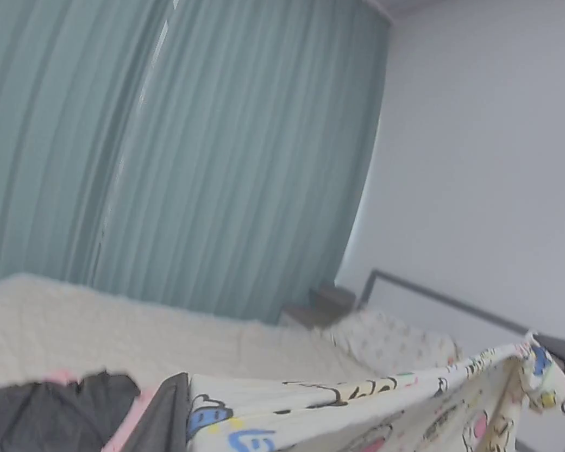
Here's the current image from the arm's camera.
- depth at the surface at (38, 205): 1.00 metres
- the surface at (118, 277) camera depth: 1.28 metres
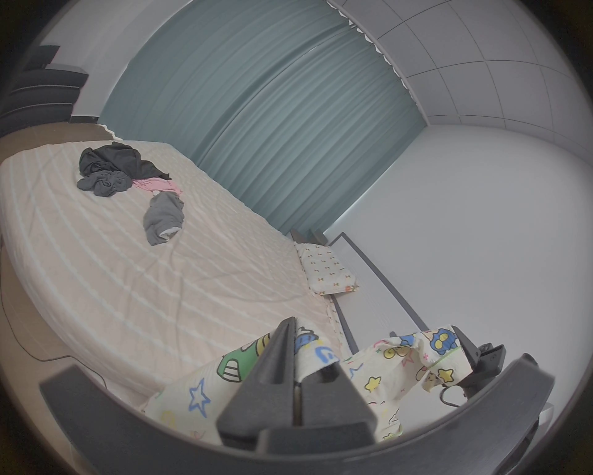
- depth at the surface at (248, 295): 0.63 metres
- the surface at (314, 126) camera depth: 1.48 metres
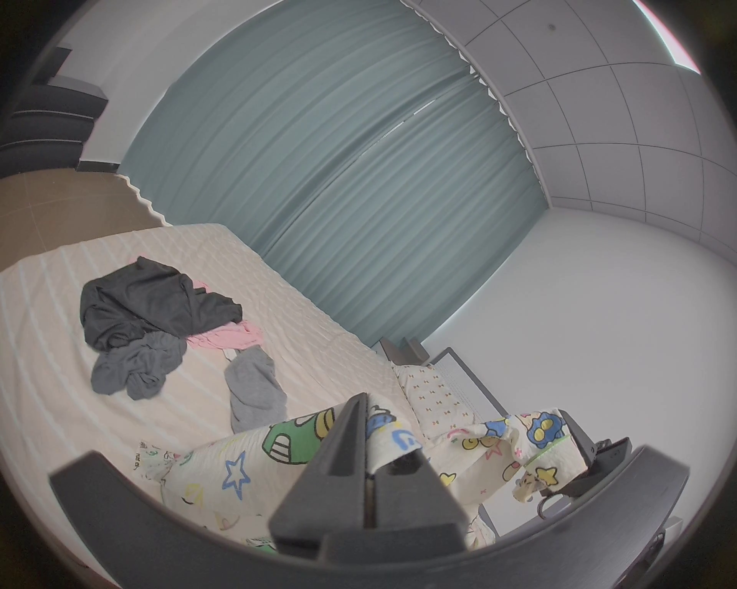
- depth at the surface at (235, 285): 0.76 metres
- the surface at (398, 347) camera depth: 2.03 metres
